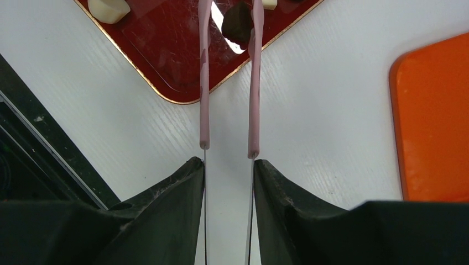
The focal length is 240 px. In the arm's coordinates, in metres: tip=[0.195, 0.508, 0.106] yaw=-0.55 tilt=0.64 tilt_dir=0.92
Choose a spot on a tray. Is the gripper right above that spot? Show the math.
Tray: pixel (166, 49)
Spot straight below the gripper: (223, 129)
Gap right in the picture ≈ -0.049 m
Gap up in the picture ≈ 0.073 m
Picture right, in the arm's axes = (cos(yaw), sin(yaw)) = (cos(-0.55), sin(-0.55)) = (0.853, -0.523)
Picture up, in the arm's axes = (-sin(yaw), cos(yaw)) = (0.523, 0.853)
Move = gap right * picture right + gap up * picture up = -0.049 * (0.853, -0.523) + 0.073 * (0.523, 0.853) = (-0.004, 0.088) m
Goal = tip + move = (0.195, 0.508) + (-0.004, 0.088) = (0.191, 0.596) m
Distance to move = sqrt((-0.004)^2 + 0.088^2) = 0.088 m
Lined up (within 0.02 m)? 0.088 >= 0.02, so no
